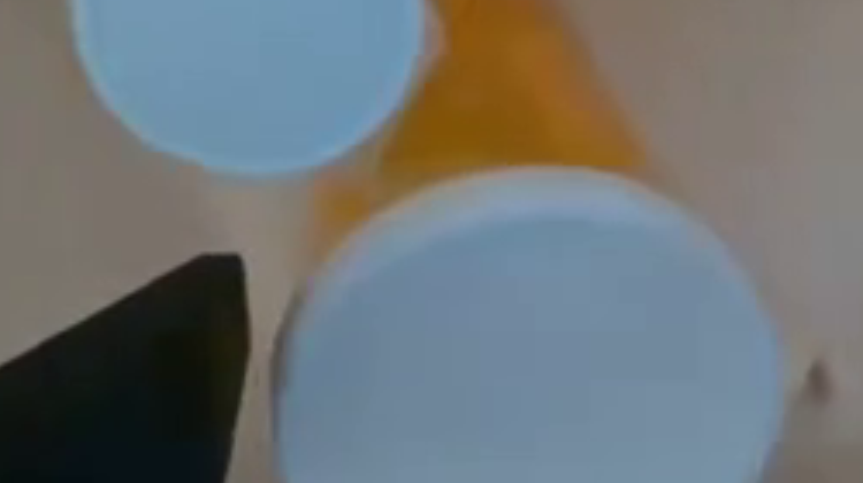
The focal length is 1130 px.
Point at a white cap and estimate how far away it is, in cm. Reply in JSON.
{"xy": [529, 388], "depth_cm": 9.3}
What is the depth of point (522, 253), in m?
0.088
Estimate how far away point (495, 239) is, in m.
0.088
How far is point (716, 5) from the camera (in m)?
0.151
